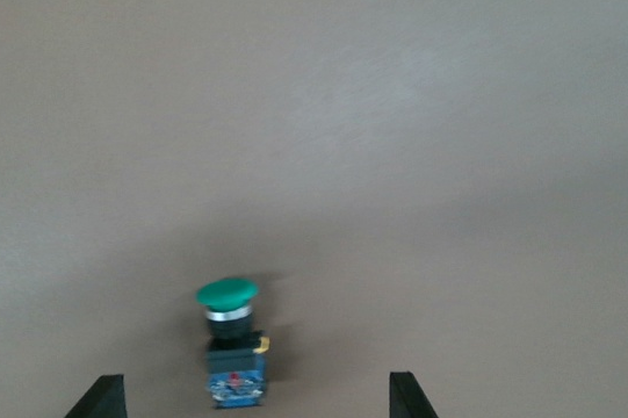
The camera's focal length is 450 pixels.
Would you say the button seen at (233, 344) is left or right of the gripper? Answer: left
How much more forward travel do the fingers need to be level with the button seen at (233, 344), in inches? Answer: roughly 4.9 inches
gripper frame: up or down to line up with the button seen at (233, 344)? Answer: down
